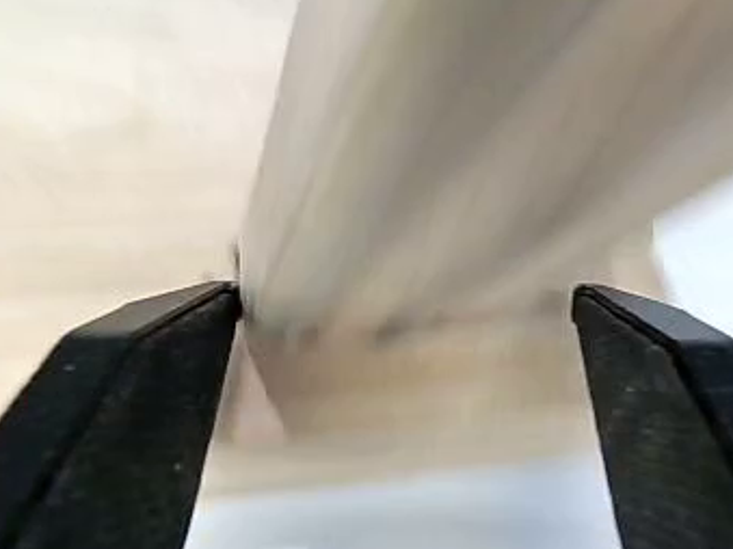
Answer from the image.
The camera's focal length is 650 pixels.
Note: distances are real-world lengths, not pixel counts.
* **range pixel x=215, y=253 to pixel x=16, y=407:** 5.7 centimetres.
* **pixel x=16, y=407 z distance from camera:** 6.6 centimetres.
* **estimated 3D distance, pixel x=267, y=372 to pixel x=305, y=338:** 0.8 centimetres.
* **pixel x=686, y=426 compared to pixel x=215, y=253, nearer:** Pixel x=686, y=426.
